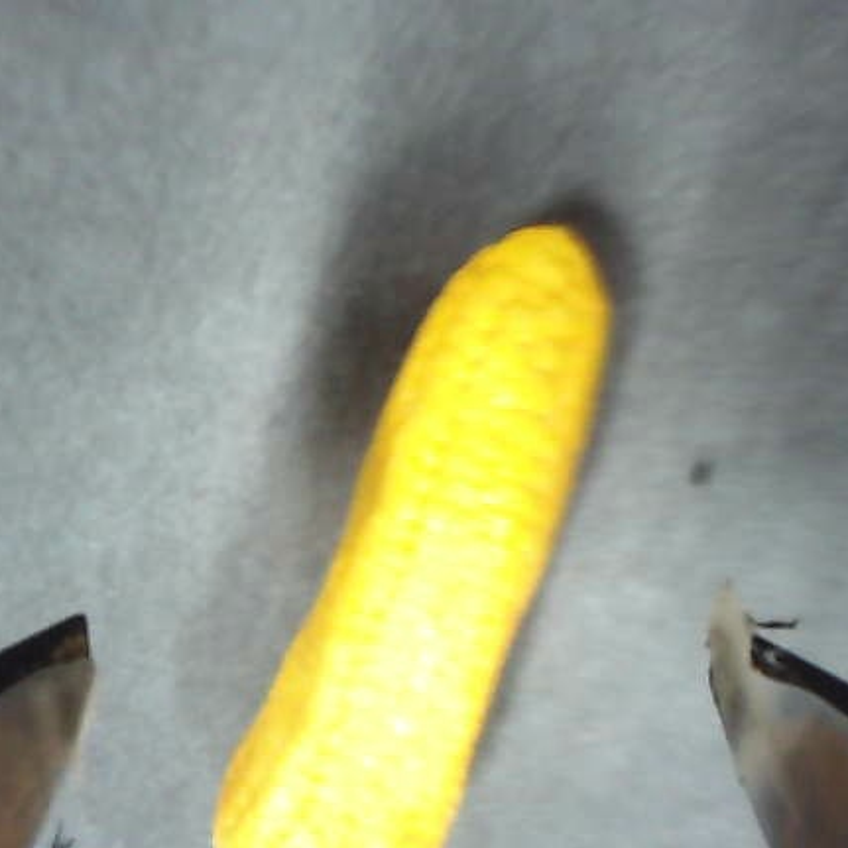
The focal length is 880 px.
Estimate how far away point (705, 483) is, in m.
0.170
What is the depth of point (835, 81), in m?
0.153
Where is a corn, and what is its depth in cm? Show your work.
Location: (345, 782)
Edges: (339, 547), (522, 613)
Apparent size = sqrt((522 - 339)^2 + (613 - 547)^2) = 195 px
Physical size: about 3.4 cm
Depth = focal length * physical size / apparent size = 880 * 3.4 / 195 = 15.3 cm
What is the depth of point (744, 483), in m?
0.170
